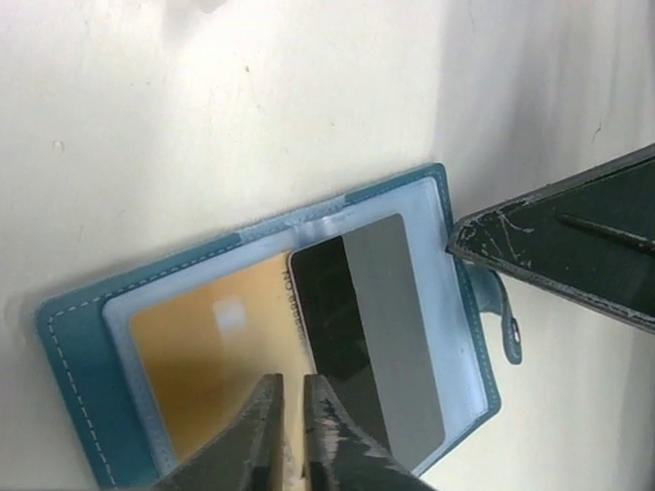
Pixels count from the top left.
Please say distance from gripper finger tip until the gold credit card. Give it in inches. Roughly is fine. Number only.
1

